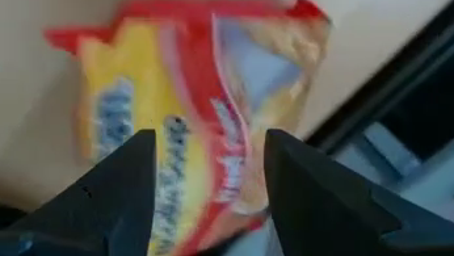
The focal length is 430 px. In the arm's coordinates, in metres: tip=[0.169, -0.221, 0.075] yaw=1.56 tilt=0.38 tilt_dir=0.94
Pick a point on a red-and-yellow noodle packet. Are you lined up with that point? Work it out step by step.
Red-and-yellow noodle packet: pixel (198, 66)
Spot straight below the gripper: (156, 57)
Gap right in the image ≈ 0.016 m
Gap up in the image ≈ -0.007 m
Image right, in the arm's axes = (cos(yaw), sin(yaw)) = (cos(1.56), sin(1.56)) = (0.011, 1.000)
Image up, in the arm's axes = (-sin(yaw), cos(yaw)) = (-1.000, 0.011)
Move = gap right × image right + gap up × image up = 0.016 × (0.011, 1.000) + (-0.007) × (-1.000, 0.011) = (0.007, 0.016) m
Target = tip + move = (0.169, -0.221) + (0.007, 0.016) = (0.176, -0.205) m
Distance to move = √(0.007² + 0.016²) = 0.017 m
Lined up (within 0.02 m)? 0.017 < 0.02, so yes
